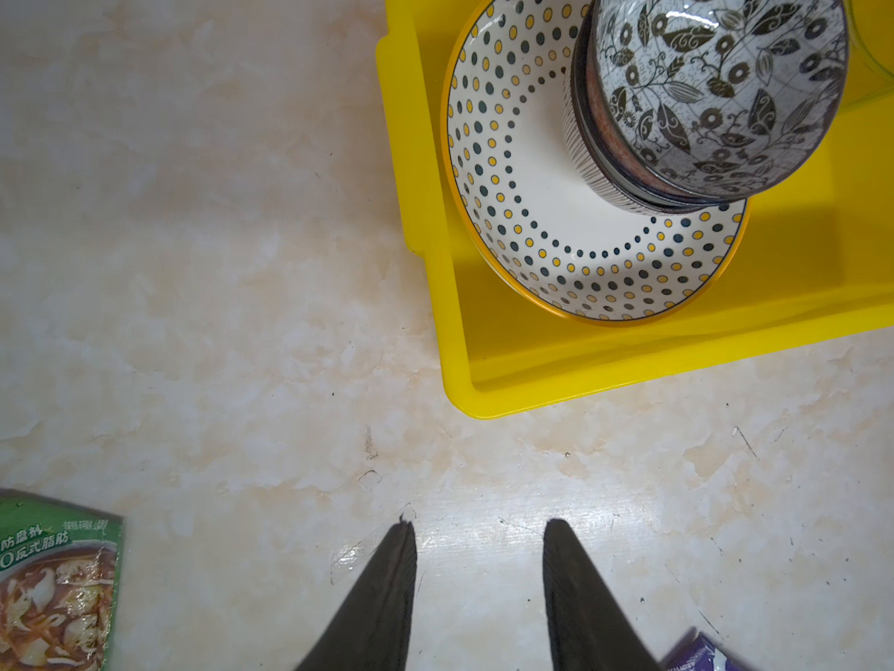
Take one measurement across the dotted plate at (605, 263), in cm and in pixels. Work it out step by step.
Real size ≈ 18.9 cm
Opposite edges: (463, 41), (678, 307)
Size in pixels = √((678 - 463)² + (307 - 41)²) = 342 px
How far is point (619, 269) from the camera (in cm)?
25.5
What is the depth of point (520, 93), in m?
0.24
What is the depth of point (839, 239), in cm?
32.1
